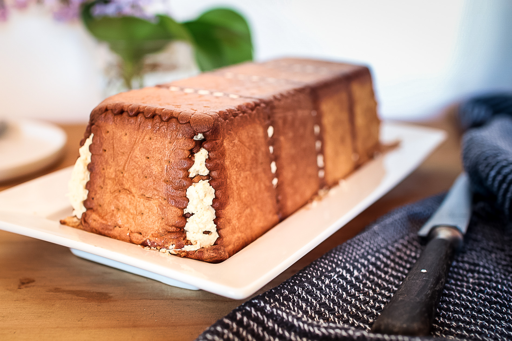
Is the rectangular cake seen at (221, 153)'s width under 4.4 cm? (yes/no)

No

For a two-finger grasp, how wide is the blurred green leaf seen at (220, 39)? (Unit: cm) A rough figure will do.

Approx. 6 cm

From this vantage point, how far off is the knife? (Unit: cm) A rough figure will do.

Approx. 34 cm

